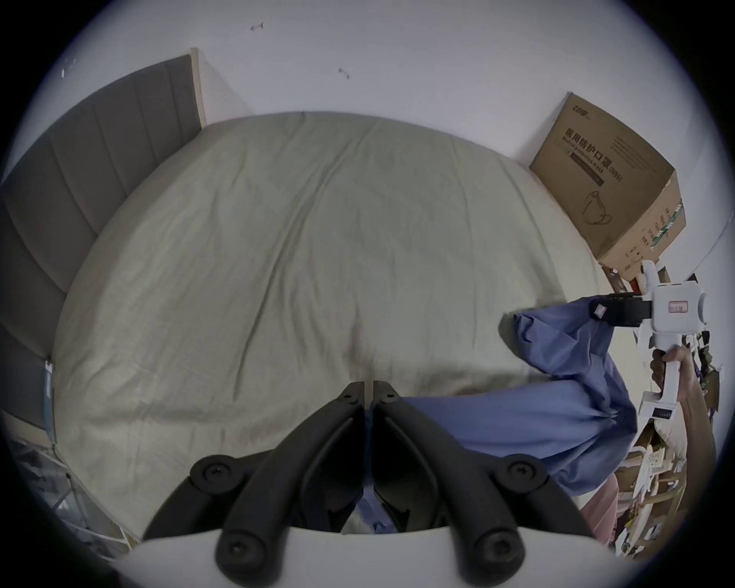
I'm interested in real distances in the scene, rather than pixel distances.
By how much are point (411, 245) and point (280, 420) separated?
26.9 centimetres

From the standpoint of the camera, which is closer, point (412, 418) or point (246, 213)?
point (412, 418)

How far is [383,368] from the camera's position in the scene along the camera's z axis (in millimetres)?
210

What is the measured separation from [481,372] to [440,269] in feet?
0.47

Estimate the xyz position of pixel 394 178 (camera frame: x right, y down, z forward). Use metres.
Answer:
(0.053, -0.230, 0.390)

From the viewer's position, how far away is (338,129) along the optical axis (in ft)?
1.68

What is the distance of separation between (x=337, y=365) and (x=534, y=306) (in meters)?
0.31

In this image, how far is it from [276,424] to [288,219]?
0.26m

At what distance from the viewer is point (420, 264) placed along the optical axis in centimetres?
28.5

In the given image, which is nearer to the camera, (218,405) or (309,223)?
(218,405)

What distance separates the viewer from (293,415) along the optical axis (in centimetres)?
17.4

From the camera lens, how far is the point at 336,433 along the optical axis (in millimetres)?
69

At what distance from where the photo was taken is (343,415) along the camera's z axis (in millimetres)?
78

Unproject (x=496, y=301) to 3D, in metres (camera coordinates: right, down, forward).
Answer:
(0.183, 0.010, 0.276)

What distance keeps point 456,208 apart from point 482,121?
2.215 ft

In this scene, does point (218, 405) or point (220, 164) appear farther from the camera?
point (220, 164)

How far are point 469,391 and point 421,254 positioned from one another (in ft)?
0.62

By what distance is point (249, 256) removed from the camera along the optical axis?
25.1cm

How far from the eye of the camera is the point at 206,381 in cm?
17.1

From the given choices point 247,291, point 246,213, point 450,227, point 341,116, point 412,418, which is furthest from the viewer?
point 341,116

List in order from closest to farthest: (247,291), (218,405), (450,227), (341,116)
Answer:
(218,405), (247,291), (450,227), (341,116)

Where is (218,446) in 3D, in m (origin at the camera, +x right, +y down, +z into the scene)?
(-0.143, 0.145, 0.141)

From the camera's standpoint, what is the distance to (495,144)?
70.4cm
